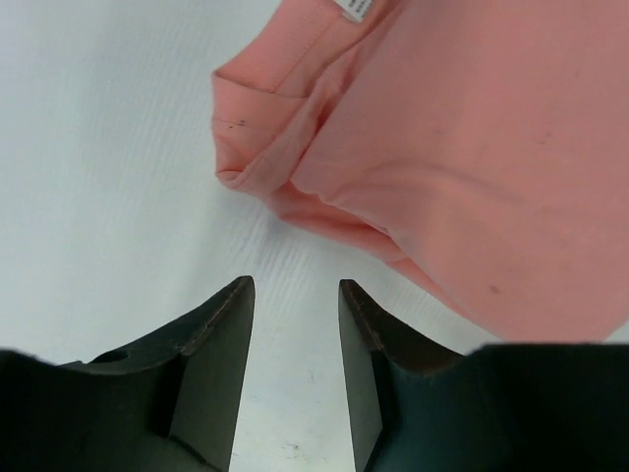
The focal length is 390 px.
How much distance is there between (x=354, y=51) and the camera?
179 mm

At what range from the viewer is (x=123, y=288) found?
238 mm

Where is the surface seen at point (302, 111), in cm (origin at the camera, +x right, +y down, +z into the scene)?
(-0.4, -6.1, 17.8)

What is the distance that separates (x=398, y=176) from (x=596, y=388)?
6.18 inches

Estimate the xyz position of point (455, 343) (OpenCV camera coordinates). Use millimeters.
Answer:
(91, 64, 241)

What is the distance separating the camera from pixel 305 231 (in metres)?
0.225

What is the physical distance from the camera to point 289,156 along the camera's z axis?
184 millimetres

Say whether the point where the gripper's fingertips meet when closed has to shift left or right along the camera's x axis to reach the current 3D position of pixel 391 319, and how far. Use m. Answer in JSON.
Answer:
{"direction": "right", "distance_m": 0.027}

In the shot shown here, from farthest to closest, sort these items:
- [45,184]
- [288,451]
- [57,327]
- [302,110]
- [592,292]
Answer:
[288,451], [57,327], [45,184], [592,292], [302,110]

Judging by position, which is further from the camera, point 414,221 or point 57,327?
point 57,327

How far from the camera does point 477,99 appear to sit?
6.93 inches

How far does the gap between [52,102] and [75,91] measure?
0.049ft

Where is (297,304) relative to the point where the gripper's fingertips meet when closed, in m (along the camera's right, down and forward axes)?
(-0.003, 0.021, 0.089)

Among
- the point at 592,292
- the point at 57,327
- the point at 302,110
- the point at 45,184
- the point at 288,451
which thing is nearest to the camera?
the point at 302,110

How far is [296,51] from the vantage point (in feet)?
0.596

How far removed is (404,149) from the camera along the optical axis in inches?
7.04

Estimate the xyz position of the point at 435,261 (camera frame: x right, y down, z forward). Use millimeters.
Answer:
(62, 9, 190)

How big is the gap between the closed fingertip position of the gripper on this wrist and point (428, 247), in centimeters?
7.6

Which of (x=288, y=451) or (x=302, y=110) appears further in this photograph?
(x=288, y=451)

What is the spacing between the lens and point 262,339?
24.6 cm

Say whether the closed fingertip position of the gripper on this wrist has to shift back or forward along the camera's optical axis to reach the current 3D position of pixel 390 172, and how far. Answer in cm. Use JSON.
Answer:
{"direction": "forward", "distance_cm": 3.2}

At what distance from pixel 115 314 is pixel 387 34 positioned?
224 mm

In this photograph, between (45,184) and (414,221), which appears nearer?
(414,221)

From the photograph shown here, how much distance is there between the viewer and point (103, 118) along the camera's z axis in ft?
0.688

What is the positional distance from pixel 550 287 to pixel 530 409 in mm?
199

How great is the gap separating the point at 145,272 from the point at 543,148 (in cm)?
22.8

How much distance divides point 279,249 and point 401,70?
116 millimetres
